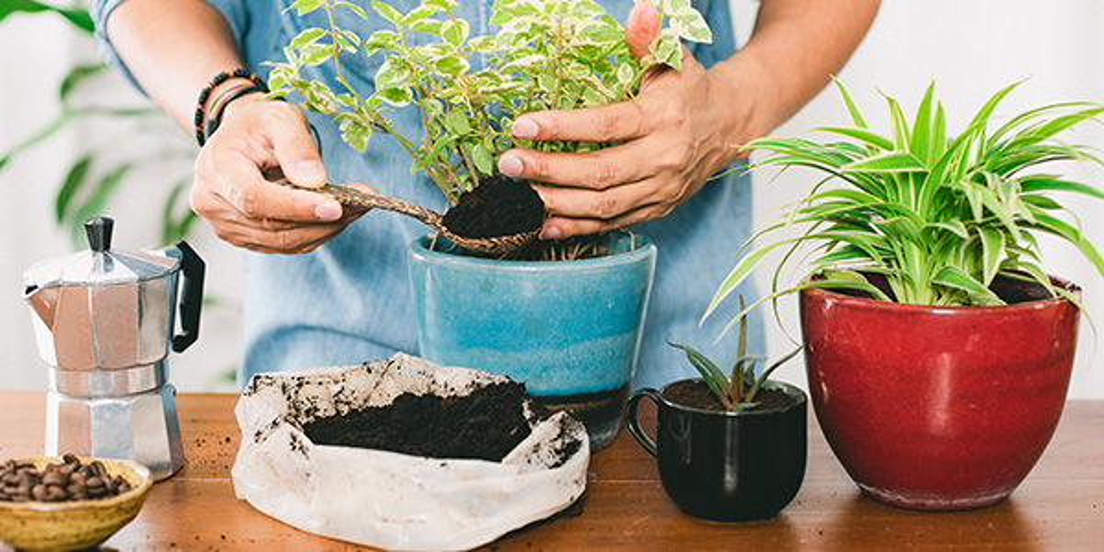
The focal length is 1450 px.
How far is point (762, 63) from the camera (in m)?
1.166
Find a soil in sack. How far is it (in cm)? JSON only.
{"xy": [435, 424], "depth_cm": 92.2}
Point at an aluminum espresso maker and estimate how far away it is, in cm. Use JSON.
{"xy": [115, 346], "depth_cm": 94.2}
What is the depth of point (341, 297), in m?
1.278
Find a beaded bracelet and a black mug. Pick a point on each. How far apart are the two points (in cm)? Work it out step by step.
Beaded bracelet: at (208, 92), depth ≈ 115.3 cm
Black mug: at (727, 455), depth ≈ 87.2 cm
Gap in the image plane ≈ 45.6 cm
Depth gap = 115.3 − 87.2 = 28.1 cm
Total distance = √(gap in the image plane² + depth gap²) = √(45.6² + 28.1²) = 53.6 cm
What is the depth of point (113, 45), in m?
1.261
